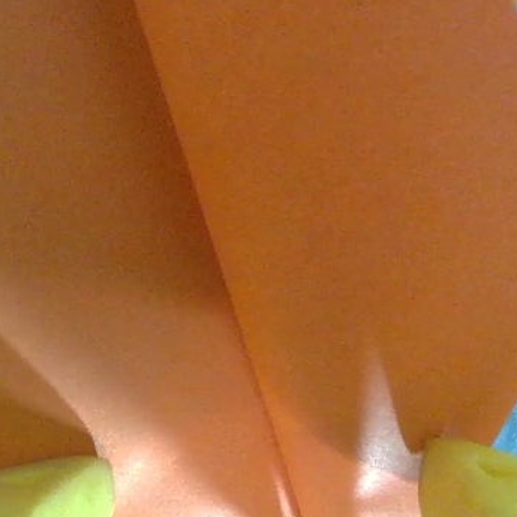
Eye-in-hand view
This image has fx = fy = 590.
**Calculate the end-effector-frame translation, excluding approach, that aligns the gripper with the paper near (207, 192). Give it in cm. Reply in plain English.**
0.6 cm to the left and 4.6 cm up, then it's aligned.

**Guess how far the paper near (207, 192) is from the lens. Give it in cm. Tell me briefly.**
It's about 7.6 cm away.

